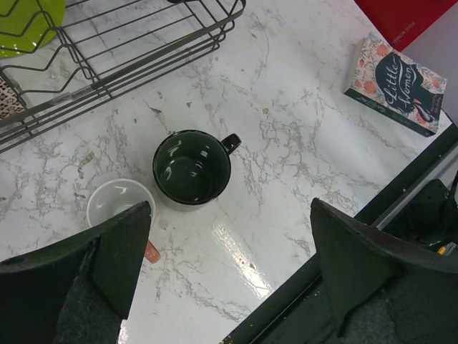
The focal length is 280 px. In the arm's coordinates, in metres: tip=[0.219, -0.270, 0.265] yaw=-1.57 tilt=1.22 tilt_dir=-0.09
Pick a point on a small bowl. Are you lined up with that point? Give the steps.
Small bowl: pixel (115, 196)
Where the gripper would land if lowered straight down: (185, 246)
Error right in the picture: about -0.087 m
Error up in the picture: about 0.047 m
Picture right, in the arm's axes = (cos(yaw), sin(yaw)) = (cos(-1.57), sin(-1.57)) = (0.001, -1.000)
Picture up, in the arm's axes = (-sin(yaw), cos(yaw)) = (1.000, 0.001)
Move = error right * picture right + error up * picture up = -0.087 * (0.001, -1.000) + 0.047 * (1.000, 0.001) = (0.047, 0.087) m
Target = tip + move = (0.219, -0.270) + (0.047, 0.087) = (0.266, -0.183) m
Distance to move = sqrt(0.047^2 + 0.087^2) = 0.099 m
Lined up (within 0.02 m)? 0.099 >= 0.02, so no
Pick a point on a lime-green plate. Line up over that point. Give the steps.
Lime-green plate: pixel (13, 24)
Where the gripper would land if lowered straight down: (185, 246)
Error right in the picture: about -0.236 m
Error up in the picture: about 0.258 m
Picture right, in the arm's axes = (cos(yaw), sin(yaw)) = (cos(-1.57), sin(-1.57)) = (0.001, -1.000)
Picture up, in the arm's axes = (-sin(yaw), cos(yaw)) = (1.000, 0.001)
Move = error right * picture right + error up * picture up = -0.236 * (0.001, -1.000) + 0.258 * (1.000, 0.001) = (0.258, 0.236) m
Target = tip + move = (0.219, -0.270) + (0.258, 0.236) = (0.477, -0.034) m
Distance to move = sqrt(0.258^2 + 0.236^2) = 0.350 m
Already lined up (within 0.02 m)? 0.350 >= 0.02, so no
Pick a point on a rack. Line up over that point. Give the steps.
Rack: pixel (111, 46)
Where the gripper would land if lowered straight down: (185, 246)
Error right in the picture: about -0.132 m
Error up in the picture: about 0.294 m
Picture right, in the arm's axes = (cos(yaw), sin(yaw)) = (cos(-1.57), sin(-1.57)) = (0.001, -1.000)
Picture up, in the arm's axes = (-sin(yaw), cos(yaw)) = (1.000, 0.001)
Move = error right * picture right + error up * picture up = -0.132 * (0.001, -1.000) + 0.294 * (1.000, 0.001) = (0.294, 0.132) m
Target = tip + move = (0.219, -0.270) + (0.294, 0.132) = (0.513, -0.138) m
Distance to move = sqrt(0.294^2 + 0.132^2) = 0.322 m
Already lined up (within 0.02 m)? 0.322 >= 0.02, so no
